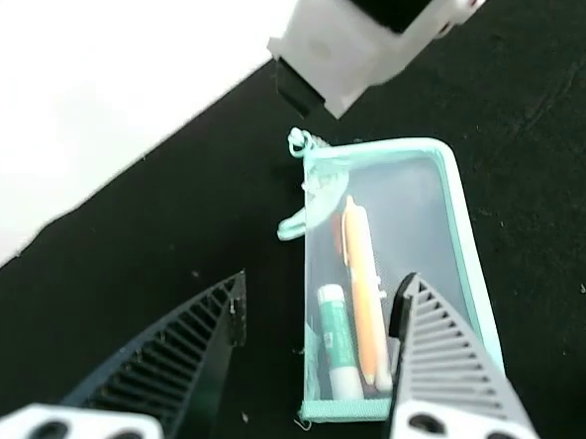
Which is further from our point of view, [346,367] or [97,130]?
[97,130]

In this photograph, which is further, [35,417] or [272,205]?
[272,205]

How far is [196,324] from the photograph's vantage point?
4.33 inches

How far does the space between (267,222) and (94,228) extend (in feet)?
0.59

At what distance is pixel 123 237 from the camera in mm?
414

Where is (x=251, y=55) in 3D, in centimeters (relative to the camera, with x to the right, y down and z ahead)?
(-4.5, -17.8, 48.7)

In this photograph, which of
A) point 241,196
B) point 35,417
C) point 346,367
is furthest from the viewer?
point 241,196

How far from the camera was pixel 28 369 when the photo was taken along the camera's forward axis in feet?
1.22

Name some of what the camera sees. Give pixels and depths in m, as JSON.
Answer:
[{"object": "pen", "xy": [360, 281], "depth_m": 0.318}]

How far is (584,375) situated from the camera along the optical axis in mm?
262

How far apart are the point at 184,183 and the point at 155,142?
0.07 metres

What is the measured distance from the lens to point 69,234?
435 millimetres

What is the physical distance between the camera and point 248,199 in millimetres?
393

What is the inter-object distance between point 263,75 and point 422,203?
225 mm

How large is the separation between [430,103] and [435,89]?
16 millimetres

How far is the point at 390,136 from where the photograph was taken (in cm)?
38.4

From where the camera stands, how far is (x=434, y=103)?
389 mm

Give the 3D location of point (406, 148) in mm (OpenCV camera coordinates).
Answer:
(90, -56, 361)
